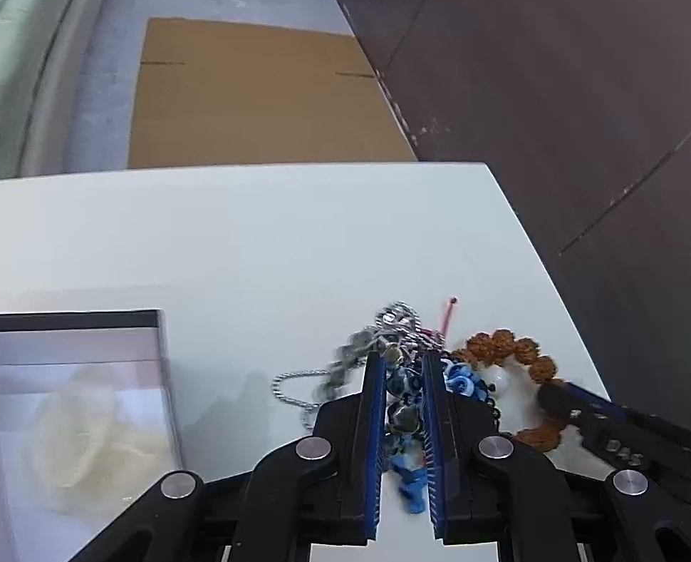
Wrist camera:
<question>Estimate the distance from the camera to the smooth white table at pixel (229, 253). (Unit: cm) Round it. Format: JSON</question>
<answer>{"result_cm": 27}</answer>
